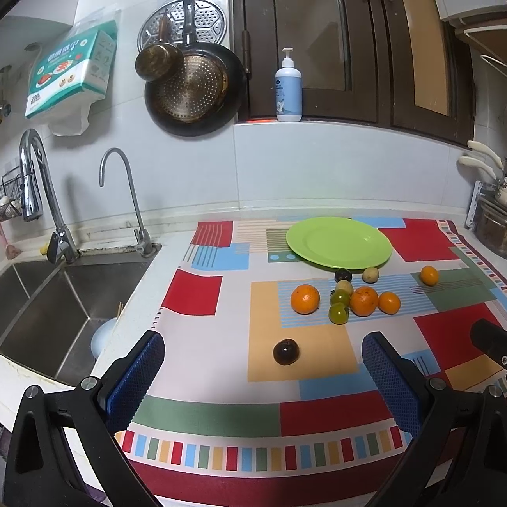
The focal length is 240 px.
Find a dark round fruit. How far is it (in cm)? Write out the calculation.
Location: (286, 351)
Opposite edges: (274, 359), (298, 345)
Apparent size = √((298 − 274)² + (359 − 345)²) = 28 px
Physical size ≈ 3.0 cm
Distance from the camera = focal length × physical size ÷ apparent size = 240 × 3.0 ÷ 28 = 25.7 cm
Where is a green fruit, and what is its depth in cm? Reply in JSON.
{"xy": [338, 312], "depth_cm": 29.5}
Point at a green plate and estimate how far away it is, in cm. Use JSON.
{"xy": [332, 241], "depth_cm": 48.7}
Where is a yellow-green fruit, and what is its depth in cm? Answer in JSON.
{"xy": [371, 275], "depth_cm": 36.3}
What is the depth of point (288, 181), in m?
0.54
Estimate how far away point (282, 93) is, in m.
0.43
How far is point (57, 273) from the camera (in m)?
0.48
